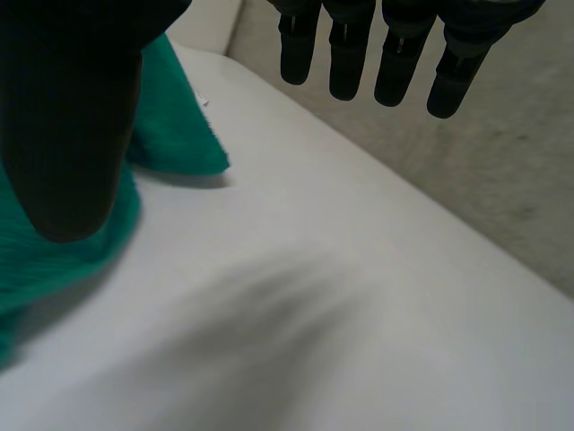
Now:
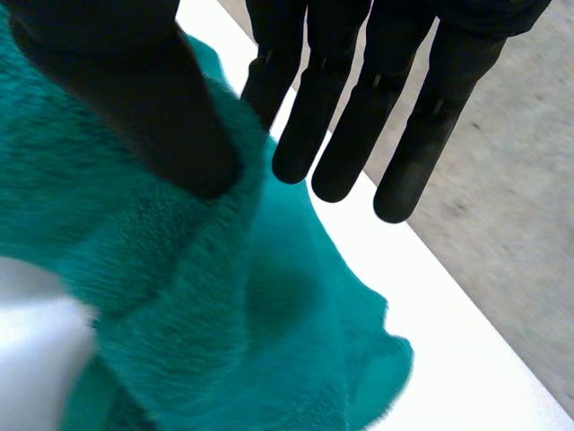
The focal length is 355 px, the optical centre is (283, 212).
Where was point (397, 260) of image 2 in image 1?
[485, 270]
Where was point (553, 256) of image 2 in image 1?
out of view
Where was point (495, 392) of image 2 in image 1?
out of view
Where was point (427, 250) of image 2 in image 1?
[505, 254]
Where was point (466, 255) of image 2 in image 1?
[545, 252]
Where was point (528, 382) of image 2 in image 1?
out of view
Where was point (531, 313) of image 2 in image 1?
out of view
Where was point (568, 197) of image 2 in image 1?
out of view
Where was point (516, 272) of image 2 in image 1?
out of view
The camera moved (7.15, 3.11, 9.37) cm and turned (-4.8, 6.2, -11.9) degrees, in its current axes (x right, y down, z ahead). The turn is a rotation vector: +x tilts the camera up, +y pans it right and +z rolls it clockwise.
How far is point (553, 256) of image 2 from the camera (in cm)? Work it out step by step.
Same point in image 1: out of view, so can't triangulate
Estimated depth: about 46.5 cm
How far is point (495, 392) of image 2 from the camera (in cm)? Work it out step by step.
Same point in image 1: out of view, so can't triangulate
Estimated depth: about 37.5 cm
